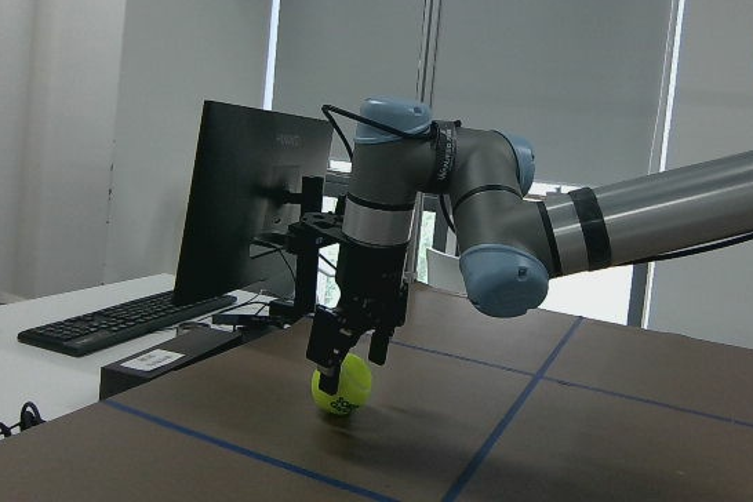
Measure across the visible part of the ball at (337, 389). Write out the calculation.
Physical span ~ 6.8 cm
Edges: (314, 401), (370, 373)
Span in pixels = sqrt((370 - 314)**2 + (401 - 373)**2) = 63 px
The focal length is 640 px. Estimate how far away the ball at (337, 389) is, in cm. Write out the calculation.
Distance from the camera = focal length * physical span / span in pixels = 640 * 6.8 / 63 = 69.1 cm
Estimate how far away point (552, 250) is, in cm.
56.8
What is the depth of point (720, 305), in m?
2.242
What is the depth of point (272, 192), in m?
1.190
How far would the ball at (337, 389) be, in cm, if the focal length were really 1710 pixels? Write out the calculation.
Distance from the camera = focal length * physical span / span in pixels = 1710 * 6.8 / 63 = 184.6 cm
